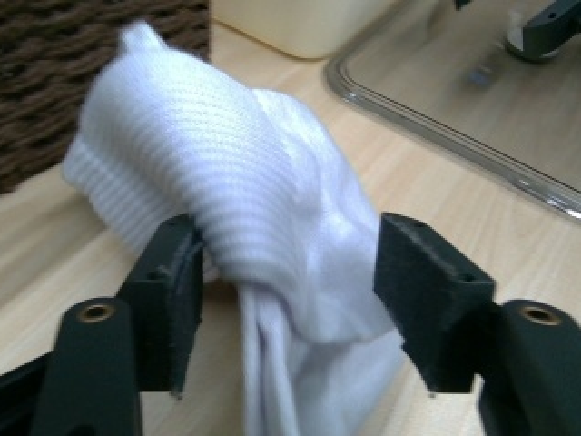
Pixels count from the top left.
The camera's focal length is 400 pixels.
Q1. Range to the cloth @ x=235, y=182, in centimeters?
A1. 9.7 cm

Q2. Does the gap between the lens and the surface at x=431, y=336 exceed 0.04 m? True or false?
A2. True

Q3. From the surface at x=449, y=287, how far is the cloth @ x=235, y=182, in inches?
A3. 2.1 in

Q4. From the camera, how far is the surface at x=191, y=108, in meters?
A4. 0.102 m

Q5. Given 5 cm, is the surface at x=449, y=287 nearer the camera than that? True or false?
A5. False

